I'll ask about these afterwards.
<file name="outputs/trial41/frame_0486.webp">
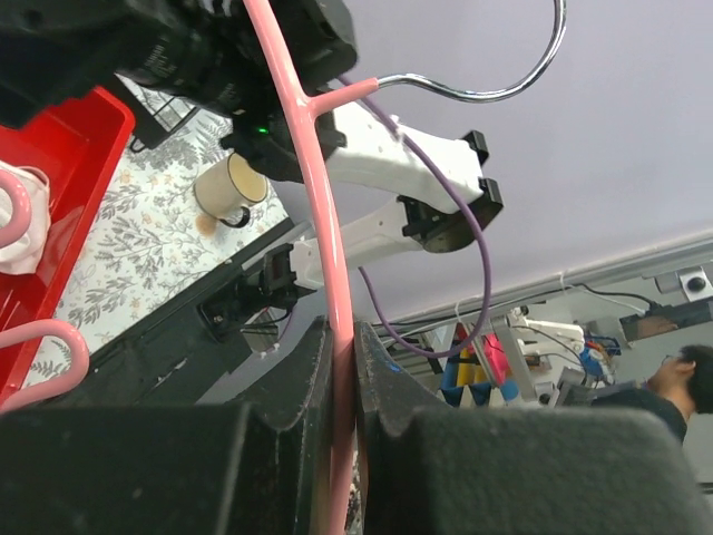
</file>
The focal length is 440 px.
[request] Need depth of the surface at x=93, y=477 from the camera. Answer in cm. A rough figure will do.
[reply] 3
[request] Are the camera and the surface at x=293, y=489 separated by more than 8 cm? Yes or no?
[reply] no
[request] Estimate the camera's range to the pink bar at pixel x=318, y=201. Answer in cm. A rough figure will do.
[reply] 12
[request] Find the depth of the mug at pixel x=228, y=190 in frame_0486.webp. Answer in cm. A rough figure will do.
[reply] 68
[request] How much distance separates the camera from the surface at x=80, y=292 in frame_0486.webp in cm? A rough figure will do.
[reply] 51
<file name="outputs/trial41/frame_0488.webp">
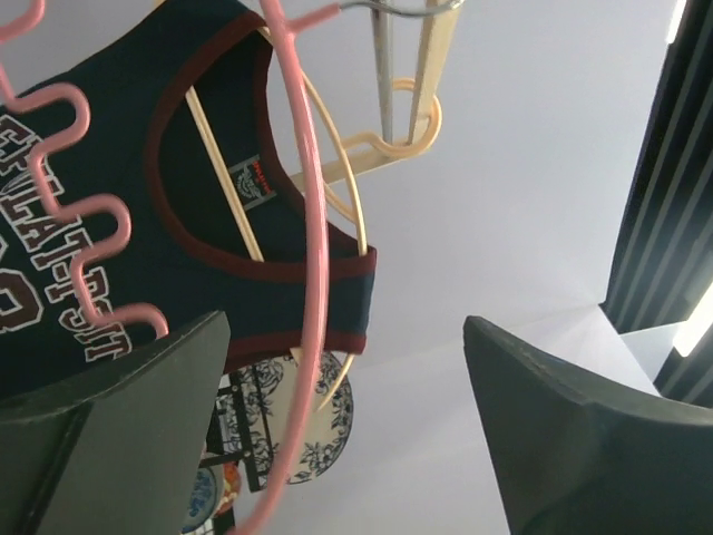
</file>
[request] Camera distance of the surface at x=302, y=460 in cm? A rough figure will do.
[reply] 65
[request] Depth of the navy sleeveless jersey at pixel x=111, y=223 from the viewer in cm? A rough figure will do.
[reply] 39
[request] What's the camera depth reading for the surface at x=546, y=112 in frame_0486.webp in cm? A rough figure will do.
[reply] 72
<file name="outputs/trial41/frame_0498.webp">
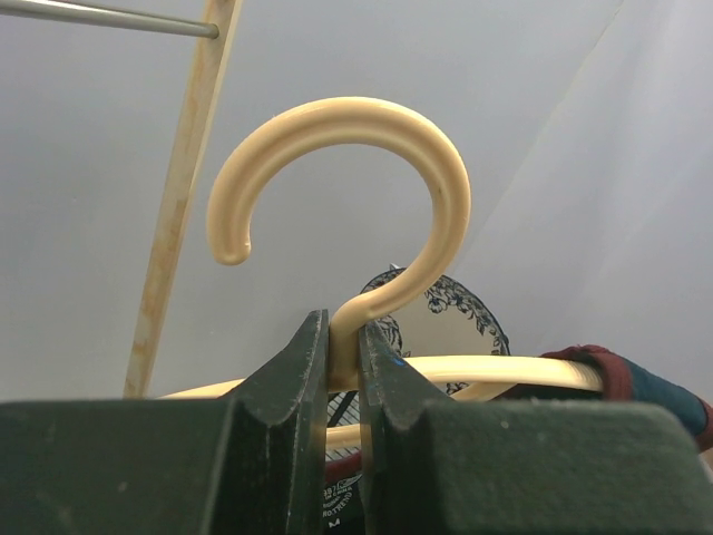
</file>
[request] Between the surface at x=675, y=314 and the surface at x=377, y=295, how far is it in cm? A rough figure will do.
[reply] 73
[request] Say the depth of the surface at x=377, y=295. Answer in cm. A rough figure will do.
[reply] 13
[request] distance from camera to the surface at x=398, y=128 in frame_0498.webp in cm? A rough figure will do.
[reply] 9
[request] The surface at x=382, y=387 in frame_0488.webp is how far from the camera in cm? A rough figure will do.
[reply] 105
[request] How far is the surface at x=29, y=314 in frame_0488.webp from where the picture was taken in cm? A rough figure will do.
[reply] 41
